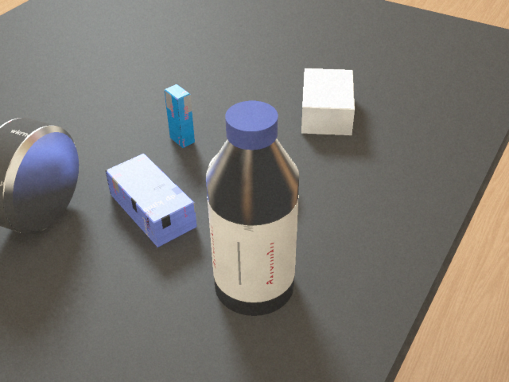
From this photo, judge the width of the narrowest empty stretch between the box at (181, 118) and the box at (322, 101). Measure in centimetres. 9.9
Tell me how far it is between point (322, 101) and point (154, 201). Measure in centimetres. 18.9
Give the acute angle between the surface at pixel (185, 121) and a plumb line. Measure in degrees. 0
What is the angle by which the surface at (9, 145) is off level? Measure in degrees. 17
